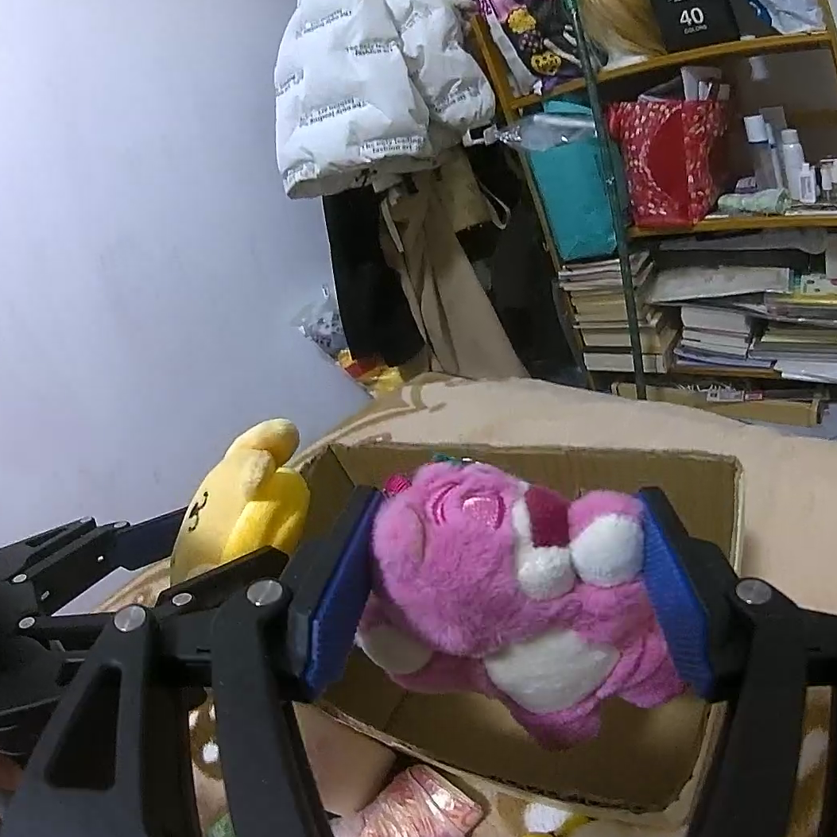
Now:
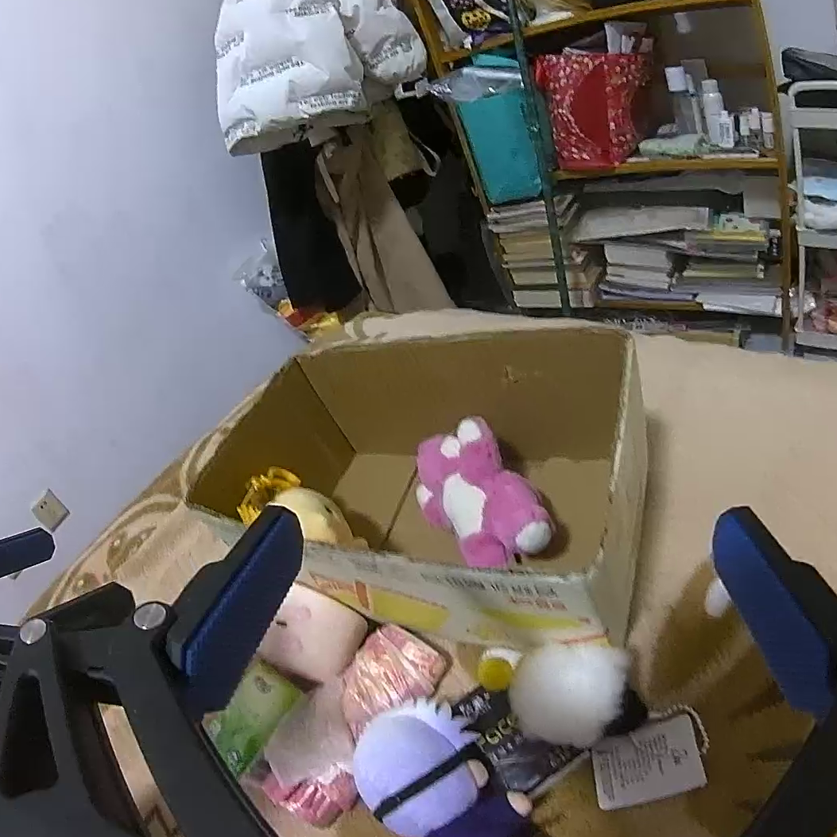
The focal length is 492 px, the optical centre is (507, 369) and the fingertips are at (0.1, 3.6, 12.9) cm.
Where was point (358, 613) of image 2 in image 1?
[387, 747]
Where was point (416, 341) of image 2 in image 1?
[470, 447]
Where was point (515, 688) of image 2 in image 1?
out of view
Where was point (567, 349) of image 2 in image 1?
[657, 472]
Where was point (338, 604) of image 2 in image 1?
[363, 738]
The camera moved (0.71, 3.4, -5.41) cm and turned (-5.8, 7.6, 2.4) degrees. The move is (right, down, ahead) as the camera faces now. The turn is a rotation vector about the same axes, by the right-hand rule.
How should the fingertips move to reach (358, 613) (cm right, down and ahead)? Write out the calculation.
In image 1: (387, 747)
Lens distortion: too large to triangulate
Estimated depth ~ 26.5 cm
Right of the camera ~ -9.1 cm
Down from the camera ~ 15.0 cm
Offset = (right, down, depth) - fingertips = (-9.1, 15.0, 26.5) - (0.1, 3.6, 12.9) = (-9.2, 11.4, 13.6) cm
Between the fingers? no
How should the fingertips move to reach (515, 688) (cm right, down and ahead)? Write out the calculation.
In image 1: out of view, so can't triangulate
Estimated depth ~ 18.5 cm
Right of the camera ~ 0.3 cm
Down from the camera ~ 14.2 cm
Offset = (right, down, depth) - fingertips = (0.3, 14.2, 18.5) - (0.1, 3.6, 12.9) = (0.2, 10.6, 5.6) cm
Between the fingers? no
